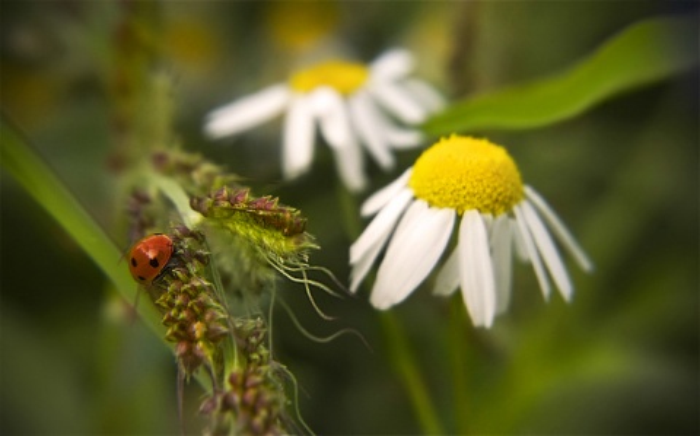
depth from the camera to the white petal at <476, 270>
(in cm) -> 16.4 cm
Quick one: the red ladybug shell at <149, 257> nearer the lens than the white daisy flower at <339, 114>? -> yes
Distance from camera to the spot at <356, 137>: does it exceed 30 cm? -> no
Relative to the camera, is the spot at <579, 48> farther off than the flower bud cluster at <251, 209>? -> yes
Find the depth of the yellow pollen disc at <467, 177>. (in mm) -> 169 mm
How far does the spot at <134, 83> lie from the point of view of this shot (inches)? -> 8.8 in
